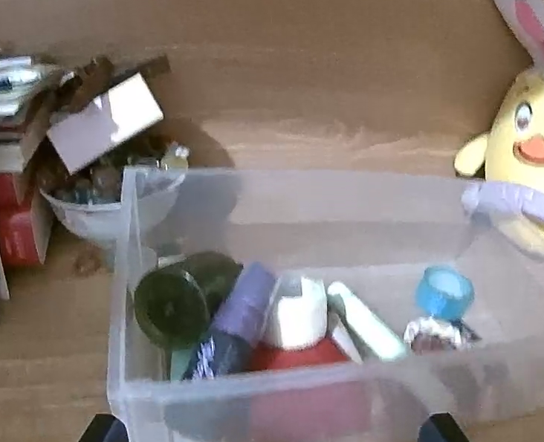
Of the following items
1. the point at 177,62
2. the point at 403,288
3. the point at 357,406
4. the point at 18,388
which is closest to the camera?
the point at 357,406

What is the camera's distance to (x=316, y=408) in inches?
6.34

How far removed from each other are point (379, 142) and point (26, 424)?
37.1cm

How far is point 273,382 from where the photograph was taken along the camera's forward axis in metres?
0.144

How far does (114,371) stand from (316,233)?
7.72 inches

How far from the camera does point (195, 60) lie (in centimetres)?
34.4

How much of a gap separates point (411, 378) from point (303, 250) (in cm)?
16.0

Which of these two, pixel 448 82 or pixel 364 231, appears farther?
pixel 448 82

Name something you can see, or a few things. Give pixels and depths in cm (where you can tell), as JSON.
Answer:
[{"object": "dark jar", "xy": [173, 300], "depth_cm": 20.5}, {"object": "clear plastic bin", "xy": [533, 385]}]

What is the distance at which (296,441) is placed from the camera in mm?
176

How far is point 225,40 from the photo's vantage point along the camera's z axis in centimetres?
34.2

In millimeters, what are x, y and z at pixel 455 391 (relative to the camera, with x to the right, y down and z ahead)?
(84, 74, 183)

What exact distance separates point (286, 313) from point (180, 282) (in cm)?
5.4

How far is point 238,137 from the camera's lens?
1.273ft

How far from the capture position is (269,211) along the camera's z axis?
0.293 metres

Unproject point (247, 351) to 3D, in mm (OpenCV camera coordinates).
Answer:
(-10, 56, 190)

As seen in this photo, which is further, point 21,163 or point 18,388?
point 21,163

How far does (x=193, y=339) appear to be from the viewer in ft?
0.670
